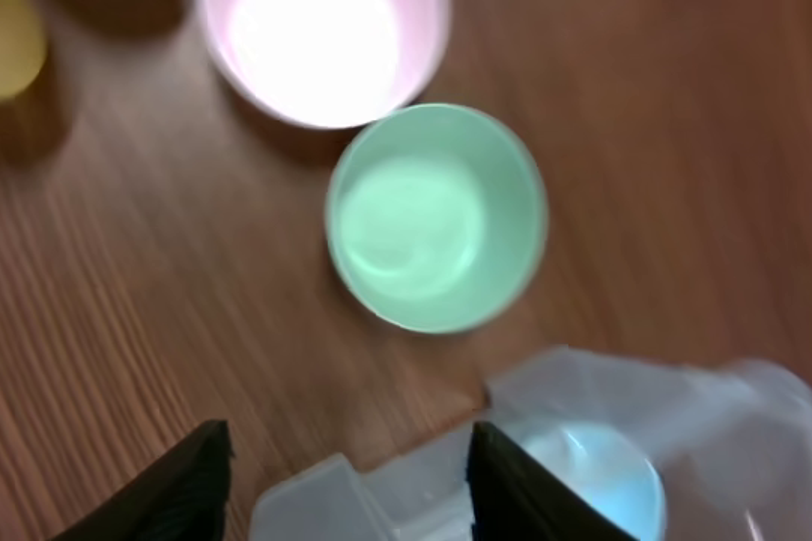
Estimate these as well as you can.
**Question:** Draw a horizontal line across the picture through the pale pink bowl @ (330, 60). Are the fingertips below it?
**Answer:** yes

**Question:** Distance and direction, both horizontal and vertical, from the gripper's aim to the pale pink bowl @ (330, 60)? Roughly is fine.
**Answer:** 1 inch to the left, 2 inches up

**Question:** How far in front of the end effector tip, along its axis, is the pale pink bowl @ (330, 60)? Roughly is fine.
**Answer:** 9 inches

